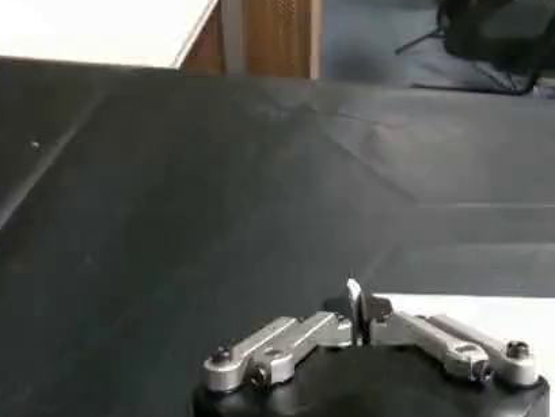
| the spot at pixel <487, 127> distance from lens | 34cm. |
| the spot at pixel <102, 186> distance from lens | 30cm. |
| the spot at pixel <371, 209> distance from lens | 28cm. |
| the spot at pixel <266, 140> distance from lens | 33cm. |
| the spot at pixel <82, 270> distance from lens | 25cm. |
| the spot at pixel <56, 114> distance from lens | 36cm. |
